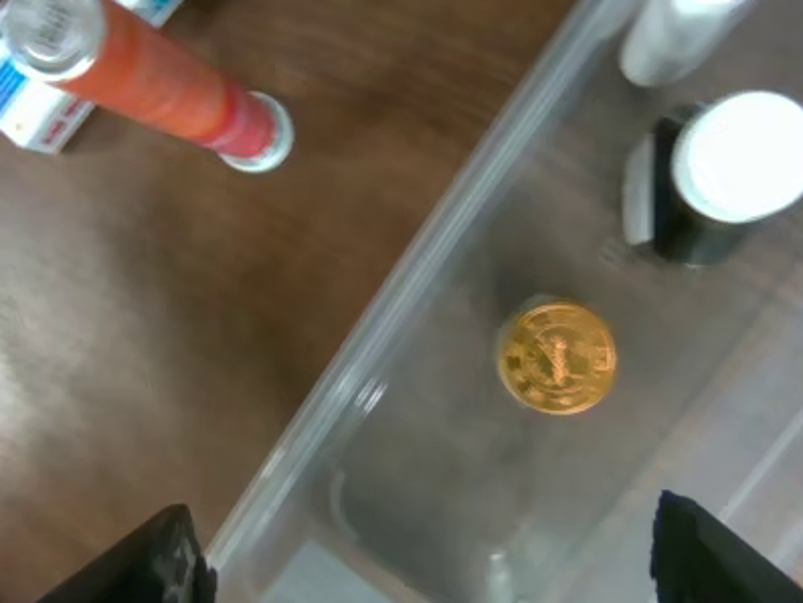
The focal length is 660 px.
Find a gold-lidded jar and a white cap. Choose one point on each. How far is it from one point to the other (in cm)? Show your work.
Gold-lidded jar: pixel (555, 353), depth: about 22.4 cm
White cap: pixel (749, 148), depth: about 15.7 cm
Difference in the image plane: about 6.3 cm
Depth difference = 22.4 - 15.7 = 6.7 cm
Total distance = sqrt(difference in the image plane^2 + depth difference^2) = sqrt(6.3^2 + 6.7^2) = 9.2 cm
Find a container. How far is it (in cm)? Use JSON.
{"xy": [789, 345], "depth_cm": 26.6}
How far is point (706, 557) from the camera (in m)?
0.075
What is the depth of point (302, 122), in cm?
29.2
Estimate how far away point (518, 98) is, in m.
0.278
